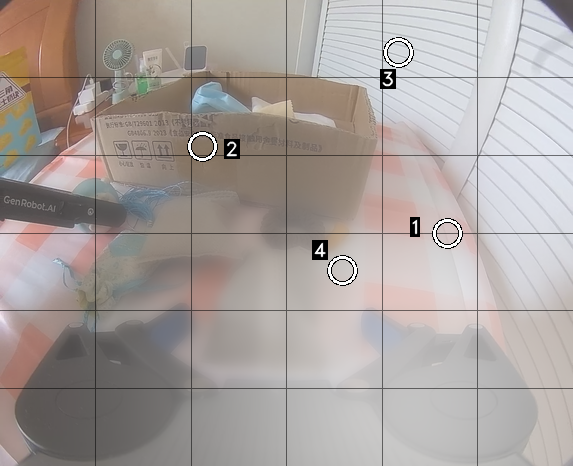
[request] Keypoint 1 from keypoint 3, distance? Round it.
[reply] 45 centimeters
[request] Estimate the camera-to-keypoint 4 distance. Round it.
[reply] 19 centimeters
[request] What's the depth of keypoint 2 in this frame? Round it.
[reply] 19 centimeters
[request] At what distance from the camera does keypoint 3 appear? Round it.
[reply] 41 centimeters
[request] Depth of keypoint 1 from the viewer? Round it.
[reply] 22 centimeters
